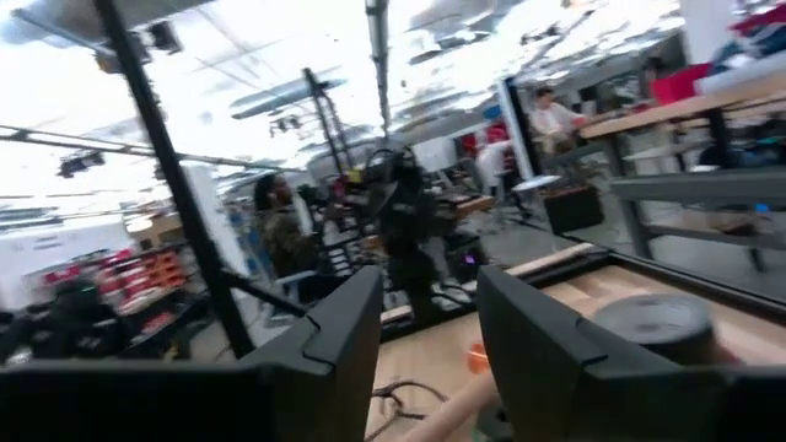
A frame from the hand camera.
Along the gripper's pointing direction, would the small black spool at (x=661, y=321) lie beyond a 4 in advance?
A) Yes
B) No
A
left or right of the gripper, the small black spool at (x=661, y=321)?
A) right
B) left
A
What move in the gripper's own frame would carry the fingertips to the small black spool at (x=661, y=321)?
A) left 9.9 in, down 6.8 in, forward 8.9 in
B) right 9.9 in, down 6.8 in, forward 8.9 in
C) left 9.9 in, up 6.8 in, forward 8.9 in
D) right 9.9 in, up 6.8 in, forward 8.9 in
B
